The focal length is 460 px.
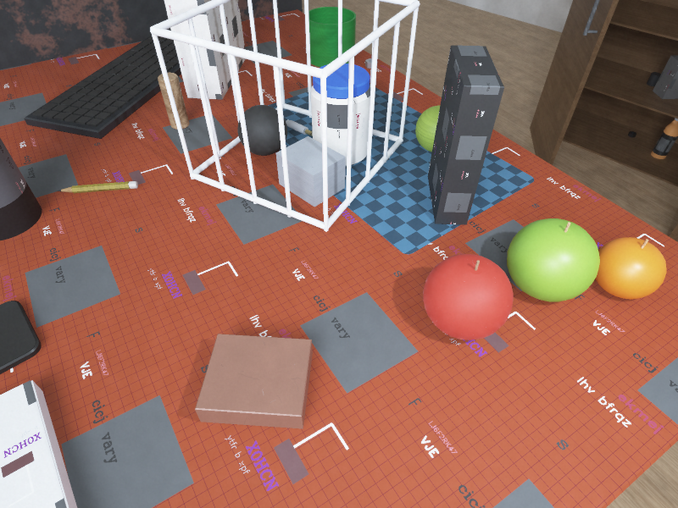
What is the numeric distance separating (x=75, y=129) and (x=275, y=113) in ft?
1.005

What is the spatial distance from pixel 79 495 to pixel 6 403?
98 millimetres

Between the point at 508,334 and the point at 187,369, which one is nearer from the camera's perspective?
the point at 187,369

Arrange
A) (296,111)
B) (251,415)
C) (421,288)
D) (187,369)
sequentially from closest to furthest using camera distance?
(251,415) → (187,369) → (421,288) → (296,111)

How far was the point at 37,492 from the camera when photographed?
32.0 centimetres

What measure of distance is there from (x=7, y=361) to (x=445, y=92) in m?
0.502

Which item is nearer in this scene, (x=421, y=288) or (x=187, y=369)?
(x=187, y=369)

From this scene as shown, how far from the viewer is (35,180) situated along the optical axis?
1.970ft

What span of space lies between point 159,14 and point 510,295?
882mm

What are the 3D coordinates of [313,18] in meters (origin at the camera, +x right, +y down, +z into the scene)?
(-0.048, -0.434, 0.849)

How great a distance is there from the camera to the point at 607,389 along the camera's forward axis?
0.399 meters

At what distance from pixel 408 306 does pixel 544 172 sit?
30.9 centimetres

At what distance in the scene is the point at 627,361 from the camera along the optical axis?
0.418 metres

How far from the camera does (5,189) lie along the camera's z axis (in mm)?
496

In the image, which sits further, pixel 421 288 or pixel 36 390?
pixel 421 288

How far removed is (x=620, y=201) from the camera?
1.599 meters

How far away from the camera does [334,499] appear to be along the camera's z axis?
0.336m

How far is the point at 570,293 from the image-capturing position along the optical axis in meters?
0.427

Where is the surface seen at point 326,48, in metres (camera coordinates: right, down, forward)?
(-0.022, -0.364, 0.818)

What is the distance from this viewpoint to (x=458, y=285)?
390 millimetres

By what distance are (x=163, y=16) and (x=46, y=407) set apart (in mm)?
814

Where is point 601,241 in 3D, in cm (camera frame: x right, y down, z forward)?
(30.0, -1.4, 52.7)

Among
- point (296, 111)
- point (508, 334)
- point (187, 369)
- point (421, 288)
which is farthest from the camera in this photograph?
point (296, 111)
